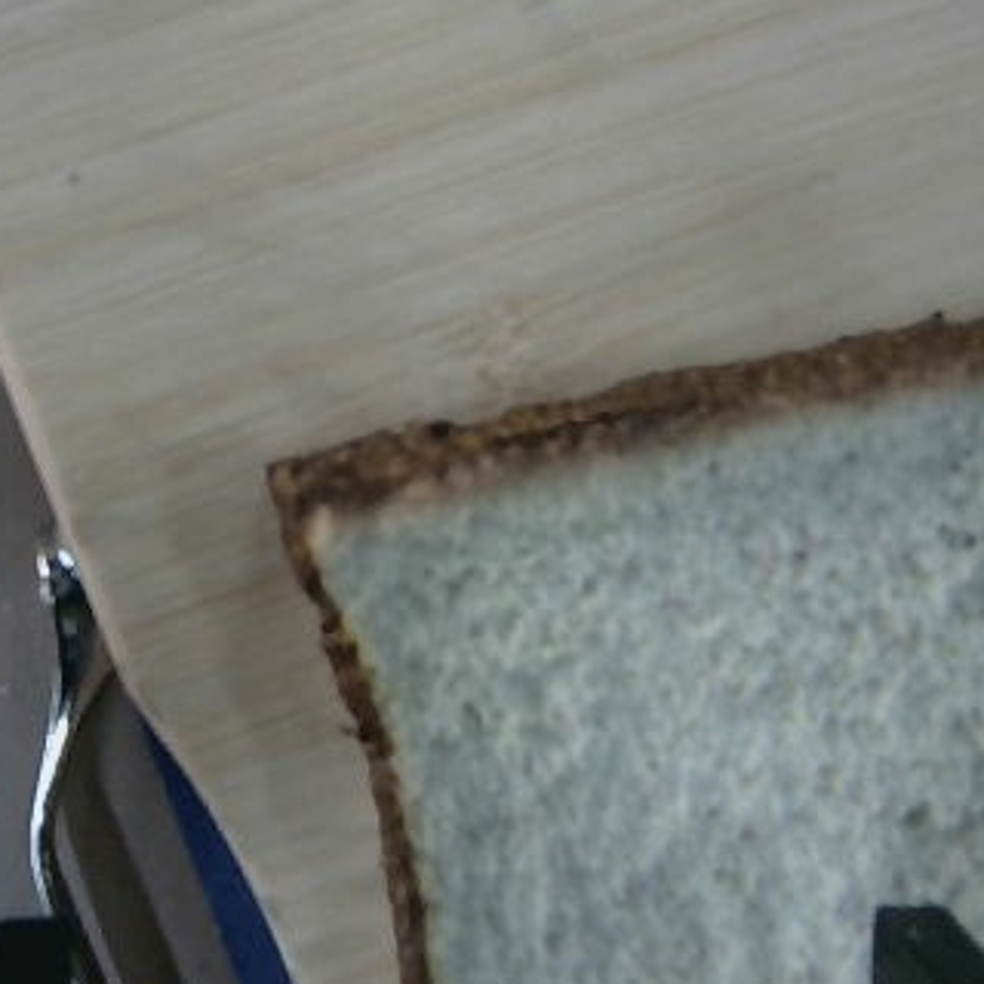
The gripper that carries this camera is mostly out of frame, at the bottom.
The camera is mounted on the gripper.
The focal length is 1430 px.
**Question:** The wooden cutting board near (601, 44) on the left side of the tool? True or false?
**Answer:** False

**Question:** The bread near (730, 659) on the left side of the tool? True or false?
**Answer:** False

